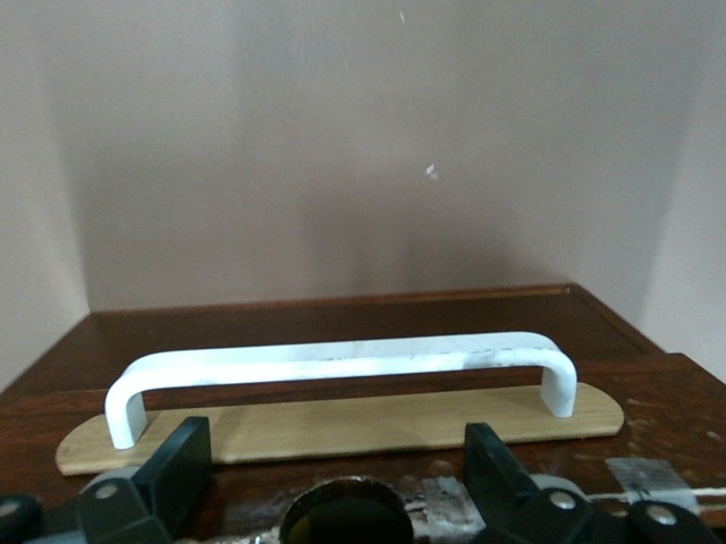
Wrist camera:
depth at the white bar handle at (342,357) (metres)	0.15
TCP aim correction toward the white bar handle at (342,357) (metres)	0.00 to the right; 0.04 up
